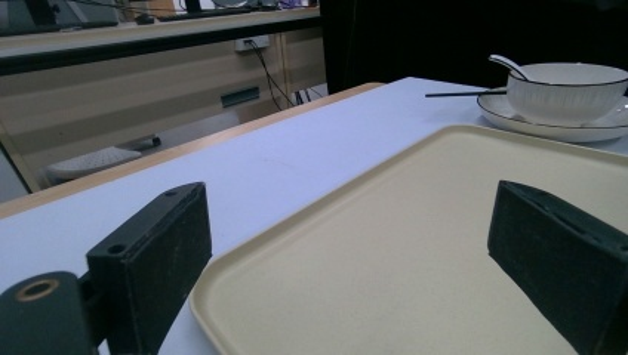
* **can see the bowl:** True
